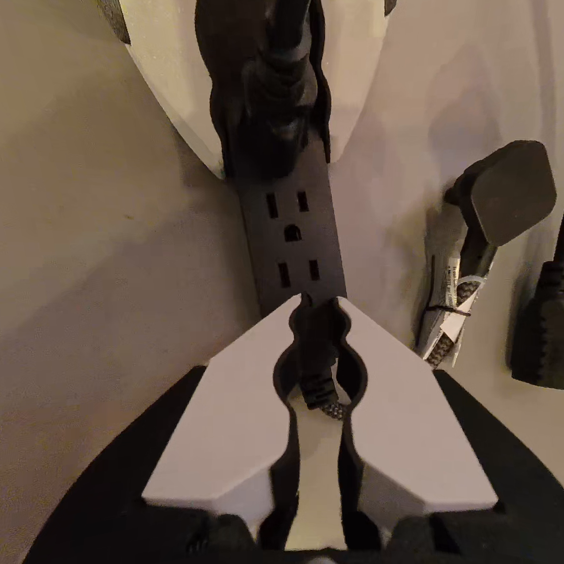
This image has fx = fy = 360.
**Am I right that the strain relief at column 315, row 379 is closer to the camera than the spot at pixel column 502, row 34, or not? Return JSON.**
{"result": true}

**Let me check the distance from the spot at pixel column 495, row 145 to the spot at pixel column 46, row 110. Report lengths in cm. Return JSON.**
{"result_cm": 20.8}

**Can you estimate how far the free outlets at column 292, row 237 is from the strain relief at column 315, row 379, in cm? Return JSON.**
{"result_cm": 6.2}

**Distance of the spot at pixel column 46, row 110 from the lens, in cm? Return JSON.**
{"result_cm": 17.7}

